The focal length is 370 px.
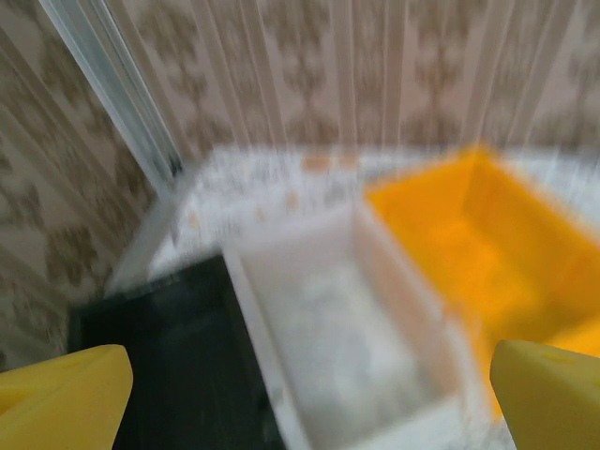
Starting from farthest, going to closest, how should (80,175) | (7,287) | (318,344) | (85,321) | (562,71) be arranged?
(80,175) → (562,71) → (7,287) → (318,344) → (85,321)

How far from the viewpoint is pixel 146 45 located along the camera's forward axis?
0.409 meters

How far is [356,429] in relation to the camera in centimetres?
26.1

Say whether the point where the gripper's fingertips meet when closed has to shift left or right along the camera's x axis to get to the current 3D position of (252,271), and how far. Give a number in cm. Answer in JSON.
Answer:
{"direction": "left", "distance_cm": 4.6}

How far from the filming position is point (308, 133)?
0.461 meters

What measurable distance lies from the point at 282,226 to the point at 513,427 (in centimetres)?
22.4

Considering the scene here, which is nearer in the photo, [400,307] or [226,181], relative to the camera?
[400,307]

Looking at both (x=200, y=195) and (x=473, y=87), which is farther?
(x=200, y=195)

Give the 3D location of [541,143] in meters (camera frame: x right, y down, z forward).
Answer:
(0.271, -0.093, 0.411)

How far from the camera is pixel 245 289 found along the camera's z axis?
0.260m

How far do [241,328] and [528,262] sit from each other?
24.2 centimetres

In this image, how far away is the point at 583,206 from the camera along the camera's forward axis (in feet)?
1.170

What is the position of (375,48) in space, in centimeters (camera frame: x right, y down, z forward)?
(7.3, -17.9, 36.6)

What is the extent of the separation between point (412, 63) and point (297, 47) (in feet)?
0.394

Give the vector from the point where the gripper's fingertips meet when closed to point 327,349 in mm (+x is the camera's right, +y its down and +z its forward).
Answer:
(18, 68, 209)

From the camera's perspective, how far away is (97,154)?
0.424 meters

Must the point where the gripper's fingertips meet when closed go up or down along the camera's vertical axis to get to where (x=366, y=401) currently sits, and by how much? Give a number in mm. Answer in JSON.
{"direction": "down", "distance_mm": 98}

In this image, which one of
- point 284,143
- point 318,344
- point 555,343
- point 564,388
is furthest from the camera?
point 284,143

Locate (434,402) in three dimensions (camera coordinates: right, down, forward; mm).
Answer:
(96, 130, 265)

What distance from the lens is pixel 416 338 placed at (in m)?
0.272

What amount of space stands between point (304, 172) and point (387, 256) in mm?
209

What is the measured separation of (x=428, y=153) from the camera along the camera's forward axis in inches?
17.29

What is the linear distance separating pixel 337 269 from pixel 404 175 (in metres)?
0.107

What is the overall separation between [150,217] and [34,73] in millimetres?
203

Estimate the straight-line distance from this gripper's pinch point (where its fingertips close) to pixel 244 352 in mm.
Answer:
151

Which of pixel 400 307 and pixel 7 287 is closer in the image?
pixel 400 307

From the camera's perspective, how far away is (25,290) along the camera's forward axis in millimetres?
344
